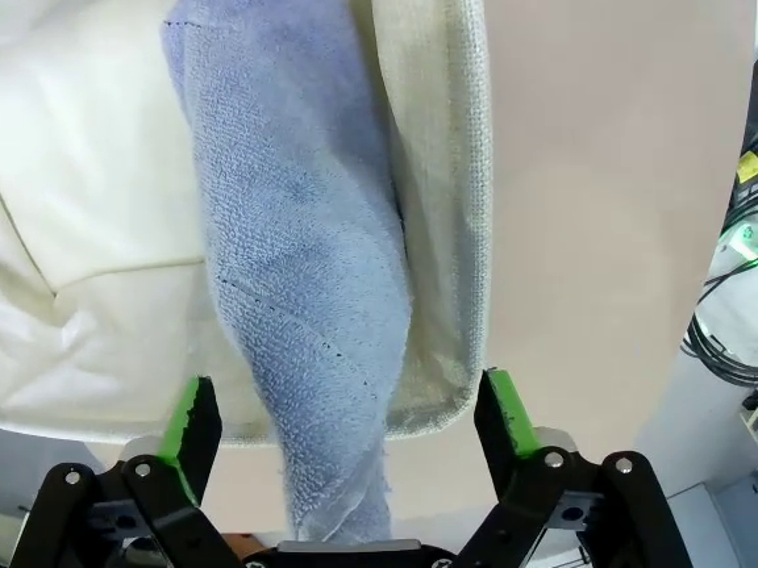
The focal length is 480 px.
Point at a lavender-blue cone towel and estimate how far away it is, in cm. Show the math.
Position in the image: (262, 47)
Edges: (208, 257), (399, 219)
Size in the image = sqrt((399 - 208)**2 + (257 - 219)**2) = 195 px
True size ~ 6.9 cm
Depth = focal length * true size / size in the image = 480 * 6.9 / 195 = 17.0 cm
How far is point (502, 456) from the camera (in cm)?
10.6
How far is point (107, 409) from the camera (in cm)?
22.0
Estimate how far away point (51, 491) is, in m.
0.082
